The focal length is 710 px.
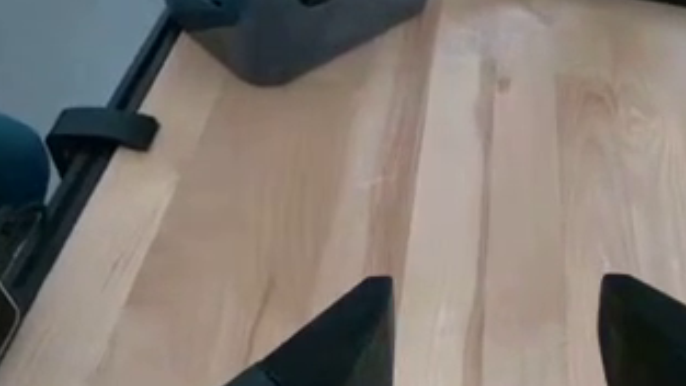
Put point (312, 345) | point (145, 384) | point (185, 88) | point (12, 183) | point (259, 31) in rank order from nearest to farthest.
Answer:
point (312, 345) < point (145, 384) < point (259, 31) < point (185, 88) < point (12, 183)

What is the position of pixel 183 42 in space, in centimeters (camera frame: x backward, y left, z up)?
(-51.9, 11.2, 10.7)

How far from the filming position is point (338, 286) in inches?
15.37

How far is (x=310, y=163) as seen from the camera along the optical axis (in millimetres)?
448

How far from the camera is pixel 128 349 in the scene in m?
0.361

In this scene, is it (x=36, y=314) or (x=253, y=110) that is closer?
(x=36, y=314)

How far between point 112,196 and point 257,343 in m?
0.129

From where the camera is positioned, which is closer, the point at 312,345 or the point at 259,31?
the point at 312,345

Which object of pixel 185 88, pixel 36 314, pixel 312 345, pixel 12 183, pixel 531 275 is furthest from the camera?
pixel 12 183

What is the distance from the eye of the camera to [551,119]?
0.488 meters

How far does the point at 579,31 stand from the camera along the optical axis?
557 millimetres

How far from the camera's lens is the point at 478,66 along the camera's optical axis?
520mm

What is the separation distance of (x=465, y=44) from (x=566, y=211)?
0.169 meters

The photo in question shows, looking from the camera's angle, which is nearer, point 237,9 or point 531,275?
point 531,275

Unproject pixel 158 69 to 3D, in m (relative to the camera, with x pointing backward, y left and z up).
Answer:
(-0.500, 0.124, 0.085)

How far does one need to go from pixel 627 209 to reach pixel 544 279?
0.086 metres

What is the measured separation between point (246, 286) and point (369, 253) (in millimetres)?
70

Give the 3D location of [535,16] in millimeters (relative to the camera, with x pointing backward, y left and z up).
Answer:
(-567, -159, 145)

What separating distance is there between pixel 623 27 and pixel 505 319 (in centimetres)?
31.3

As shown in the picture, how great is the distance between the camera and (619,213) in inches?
17.04

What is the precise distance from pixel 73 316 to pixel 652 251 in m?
0.326

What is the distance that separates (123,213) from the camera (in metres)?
0.416

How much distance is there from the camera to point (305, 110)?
0.479 m
